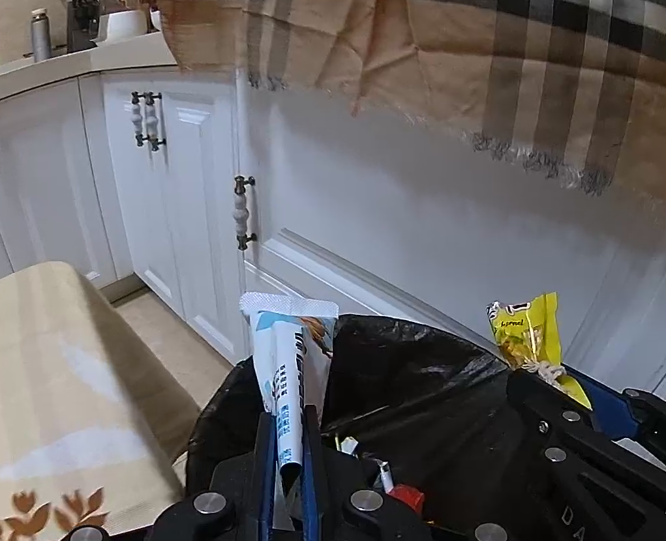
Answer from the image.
Operator: Let me know the depth of point (40, 316).
Robot: 202 millimeters
Operator: Is point (58, 309) nearer the camera than point (321, 340), or is it the reverse?
Robot: point (321, 340)
Operator: i need the depth for point (126, 261)
Robot: 1105 millimeters
Operator: What distance is point (84, 508) from the camera at?
Robot: 112 millimeters
Operator: Work out how far point (406, 182) is from the camera's viewpoint.
Robot: 393 millimeters
